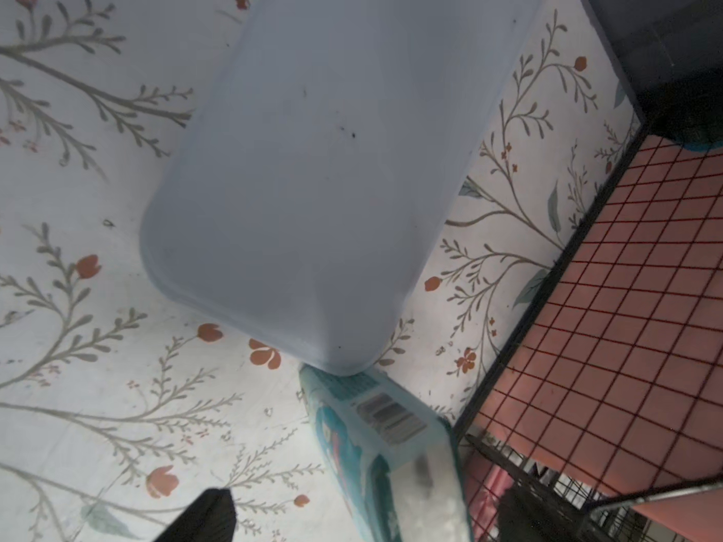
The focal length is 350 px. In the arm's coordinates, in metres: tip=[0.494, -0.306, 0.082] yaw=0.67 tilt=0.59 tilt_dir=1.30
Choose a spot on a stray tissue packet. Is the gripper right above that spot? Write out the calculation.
Stray tissue packet: pixel (383, 460)
Spot straight below the gripper: (359, 504)
Error right in the image ~ 0.002 m
Error up in the image ~ 0.016 m
Image right, in the arm's axes = (cos(yaw), sin(yaw)) = (cos(0.67), sin(0.67)) = (0.784, 0.621)
Image up, in the arm's axes = (-sin(yaw), cos(yaw)) = (-0.621, 0.784)
Move = error right * image right + error up * image up = 0.002 * (0.784, 0.621) + 0.016 * (-0.621, 0.784) = (-0.008, 0.014) m
New position = tip + move = (0.494, -0.306) + (-0.008, 0.014) = (0.486, -0.292) m
Distance to move = sqrt((-0.008)**2 + 0.014**2) = 0.016 m
Lined up (within 0.02 m)? 0.016 < 0.02, so yes
